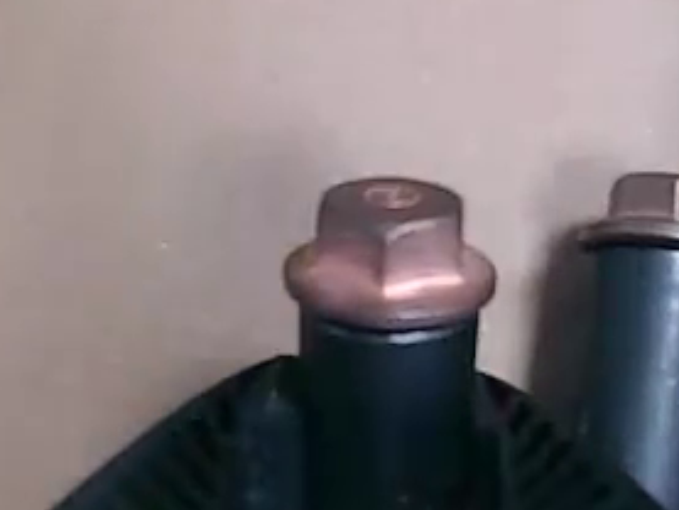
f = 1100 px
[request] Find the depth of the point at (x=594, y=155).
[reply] Roughly 16.0 centimetres from the viewpoint.
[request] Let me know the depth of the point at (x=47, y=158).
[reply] Estimated at 17.7 centimetres.
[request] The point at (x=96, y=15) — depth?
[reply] Its depth is about 18.3 centimetres.
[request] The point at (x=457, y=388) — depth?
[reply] Estimated at 11.8 centimetres.
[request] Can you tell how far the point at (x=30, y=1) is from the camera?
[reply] Around 18.7 centimetres.
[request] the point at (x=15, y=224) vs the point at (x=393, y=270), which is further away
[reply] That's the point at (x=15, y=224).
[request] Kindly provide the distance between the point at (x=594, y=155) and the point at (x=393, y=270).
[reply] About 6.1 centimetres, straight-line.
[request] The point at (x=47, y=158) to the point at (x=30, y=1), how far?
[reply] ~2.9 centimetres
